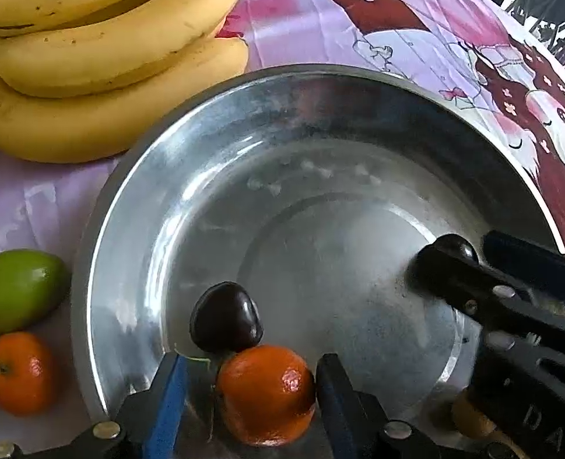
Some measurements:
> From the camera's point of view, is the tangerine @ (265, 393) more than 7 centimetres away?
yes
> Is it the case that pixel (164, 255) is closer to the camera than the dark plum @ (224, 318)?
no
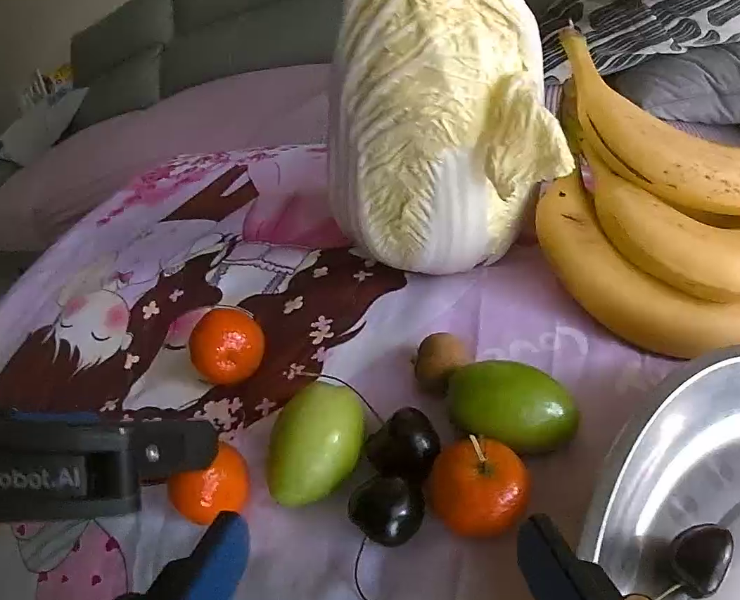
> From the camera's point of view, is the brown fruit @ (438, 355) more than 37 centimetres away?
no
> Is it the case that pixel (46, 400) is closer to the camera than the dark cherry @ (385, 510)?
no
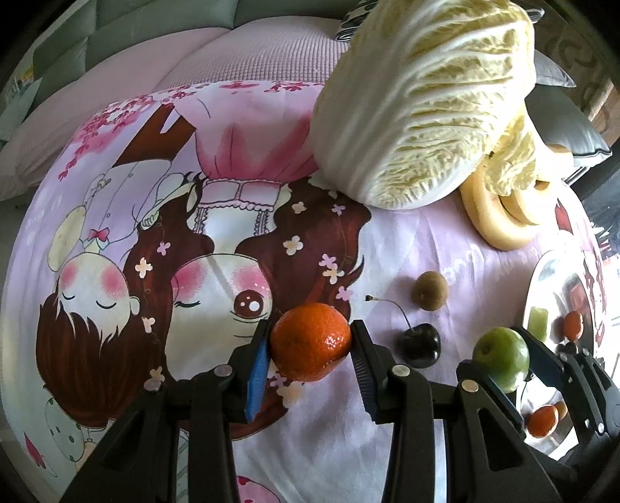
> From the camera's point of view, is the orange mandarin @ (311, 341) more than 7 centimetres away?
yes
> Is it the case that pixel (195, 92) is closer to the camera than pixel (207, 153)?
no
